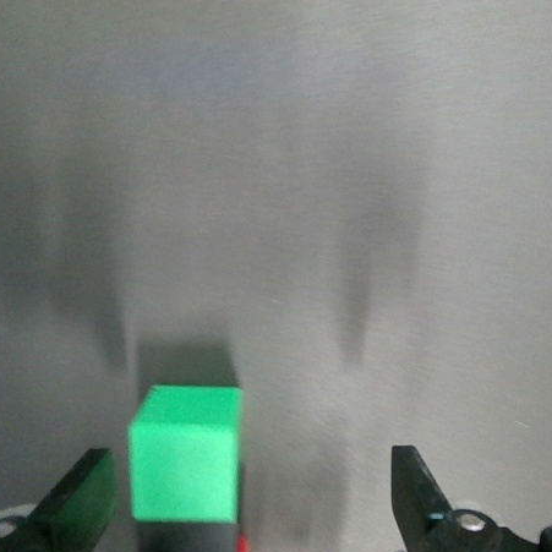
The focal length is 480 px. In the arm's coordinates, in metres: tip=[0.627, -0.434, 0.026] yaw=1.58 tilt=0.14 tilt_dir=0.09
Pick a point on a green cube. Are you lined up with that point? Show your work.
Green cube: at (185, 453)
Where the gripper would land: (257, 435)
Gap right in the picture ~ -0.021 m
Gap up in the picture ~ 0.016 m (as if seen from straight overhead; perspective puts the point's pixel below the landing spot)
Picture right, in the arm's axes = (cos(yaw), sin(yaw)) = (cos(1.58), sin(1.58)) = (-0.009, 1.000)
Picture up, in the arm's axes = (-sin(yaw), cos(yaw)) = (-1.000, -0.009)
Move = gap right * picture right + gap up * picture up = -0.021 * (-0.009, 1.000) + 0.016 * (-1.000, -0.009) = (-0.016, -0.021) m
Goal = tip + move = (0.627, -0.434) + (-0.016, -0.021) = (0.611, -0.455) m
Distance to move = sqrt((-0.016)**2 + (-0.021)**2) = 0.026 m
Lined up (within 0.02 m)? 0.026 >= 0.02, so no
